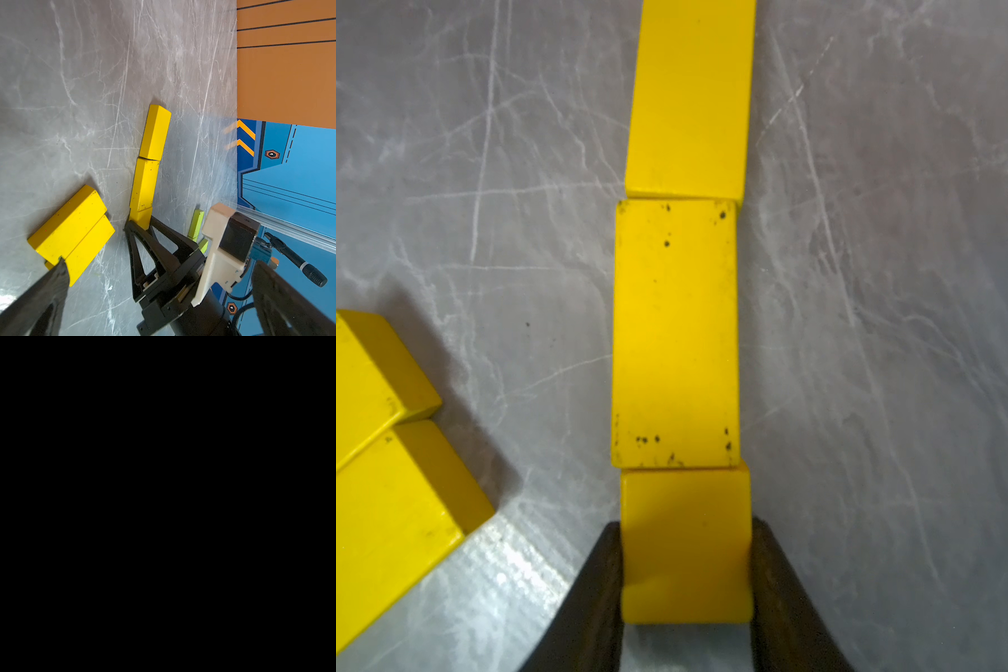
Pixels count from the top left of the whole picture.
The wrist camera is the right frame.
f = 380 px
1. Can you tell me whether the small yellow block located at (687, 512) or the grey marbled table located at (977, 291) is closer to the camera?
I'd say the small yellow block.
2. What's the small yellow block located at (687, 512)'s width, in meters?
The small yellow block located at (687, 512): about 0.030 meters.
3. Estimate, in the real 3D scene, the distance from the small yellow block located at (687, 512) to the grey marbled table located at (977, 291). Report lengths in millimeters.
Looks like 99 millimeters.
